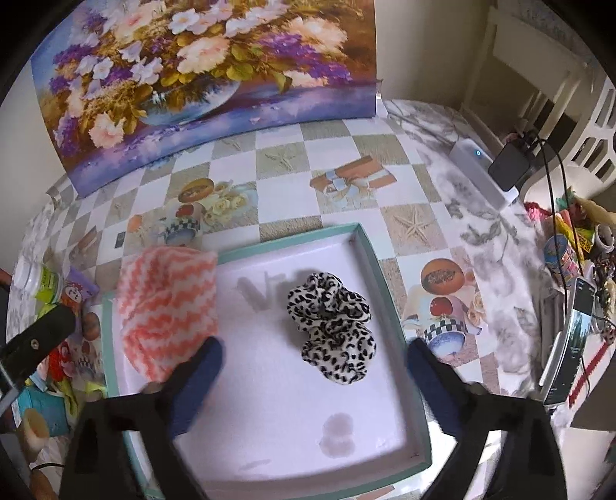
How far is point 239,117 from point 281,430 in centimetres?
38.8

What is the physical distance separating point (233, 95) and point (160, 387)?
35.0 cm

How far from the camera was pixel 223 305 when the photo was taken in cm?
21.1

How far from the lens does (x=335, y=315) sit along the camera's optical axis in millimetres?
181

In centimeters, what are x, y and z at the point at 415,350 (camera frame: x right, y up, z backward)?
(4.6, -3.5, -9.4)

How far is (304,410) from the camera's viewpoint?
17.7cm

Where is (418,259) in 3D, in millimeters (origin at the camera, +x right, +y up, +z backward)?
(109, 12, -225)

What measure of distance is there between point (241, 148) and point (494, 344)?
398mm

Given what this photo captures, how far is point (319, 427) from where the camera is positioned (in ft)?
0.56

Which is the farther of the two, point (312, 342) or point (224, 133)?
point (224, 133)

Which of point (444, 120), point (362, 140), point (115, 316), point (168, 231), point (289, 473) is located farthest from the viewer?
point (444, 120)

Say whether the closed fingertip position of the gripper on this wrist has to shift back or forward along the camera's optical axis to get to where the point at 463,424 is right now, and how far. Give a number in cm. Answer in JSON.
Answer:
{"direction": "back", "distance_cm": 7.7}

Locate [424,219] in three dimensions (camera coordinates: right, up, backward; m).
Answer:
(0.126, 0.058, -0.241)

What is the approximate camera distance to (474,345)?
0.19m

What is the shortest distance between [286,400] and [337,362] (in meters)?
0.07

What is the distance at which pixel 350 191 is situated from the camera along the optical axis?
0.26 meters

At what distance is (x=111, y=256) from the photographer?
0.24 m

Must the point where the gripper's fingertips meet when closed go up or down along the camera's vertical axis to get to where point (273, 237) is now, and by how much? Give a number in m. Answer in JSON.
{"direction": "up", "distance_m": 0.070}

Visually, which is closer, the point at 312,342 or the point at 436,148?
the point at 312,342

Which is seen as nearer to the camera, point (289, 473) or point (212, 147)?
point (289, 473)

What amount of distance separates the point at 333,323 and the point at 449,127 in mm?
393

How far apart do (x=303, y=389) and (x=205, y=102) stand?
378mm

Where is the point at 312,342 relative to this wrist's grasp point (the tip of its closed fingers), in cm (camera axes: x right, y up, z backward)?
(-0.1, -1.8, -4.4)

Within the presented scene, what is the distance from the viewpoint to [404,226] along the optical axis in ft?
0.78

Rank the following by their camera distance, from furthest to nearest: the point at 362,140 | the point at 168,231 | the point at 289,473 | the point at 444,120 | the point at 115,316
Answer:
the point at 444,120 > the point at 362,140 > the point at 168,231 > the point at 115,316 > the point at 289,473

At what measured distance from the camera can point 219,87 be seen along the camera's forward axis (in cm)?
23.7

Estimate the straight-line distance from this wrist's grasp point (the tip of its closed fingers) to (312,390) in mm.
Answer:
84
